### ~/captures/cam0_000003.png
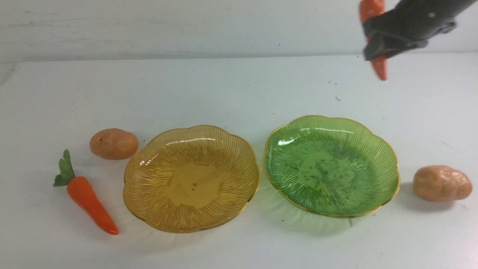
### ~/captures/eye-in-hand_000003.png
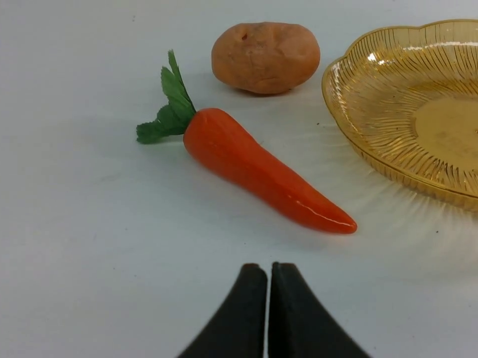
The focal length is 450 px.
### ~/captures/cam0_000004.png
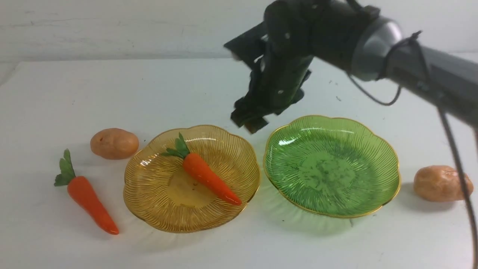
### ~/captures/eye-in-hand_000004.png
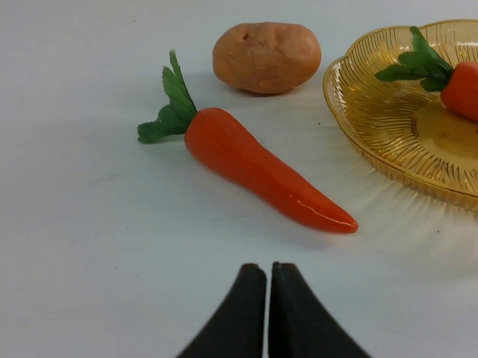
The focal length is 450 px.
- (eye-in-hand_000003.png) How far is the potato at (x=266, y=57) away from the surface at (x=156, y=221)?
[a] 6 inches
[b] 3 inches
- [a] 6 inches
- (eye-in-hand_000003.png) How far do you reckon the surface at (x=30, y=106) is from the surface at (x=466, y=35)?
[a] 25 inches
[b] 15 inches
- [b] 15 inches
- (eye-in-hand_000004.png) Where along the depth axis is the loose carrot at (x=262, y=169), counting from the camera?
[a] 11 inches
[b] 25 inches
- [a] 11 inches
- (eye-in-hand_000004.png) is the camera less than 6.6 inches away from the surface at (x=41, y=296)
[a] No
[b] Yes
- [a] No
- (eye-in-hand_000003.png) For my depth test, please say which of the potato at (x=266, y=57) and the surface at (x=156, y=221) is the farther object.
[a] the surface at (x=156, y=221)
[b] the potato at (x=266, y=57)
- [b] the potato at (x=266, y=57)
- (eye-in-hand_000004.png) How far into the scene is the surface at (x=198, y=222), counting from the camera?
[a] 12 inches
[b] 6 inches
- [a] 12 inches
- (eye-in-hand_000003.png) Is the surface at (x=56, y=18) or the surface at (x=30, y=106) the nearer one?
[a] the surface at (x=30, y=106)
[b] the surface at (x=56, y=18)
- [a] the surface at (x=30, y=106)
